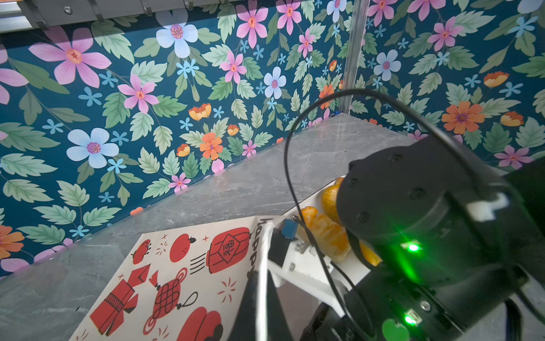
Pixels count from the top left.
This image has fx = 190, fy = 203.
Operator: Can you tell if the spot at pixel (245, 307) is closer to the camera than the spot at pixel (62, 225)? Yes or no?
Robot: Yes.
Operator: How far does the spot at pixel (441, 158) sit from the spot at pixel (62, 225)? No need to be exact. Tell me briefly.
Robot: Straight line: 670 mm.
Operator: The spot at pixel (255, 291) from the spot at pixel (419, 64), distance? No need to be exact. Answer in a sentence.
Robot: It's about 771 mm.
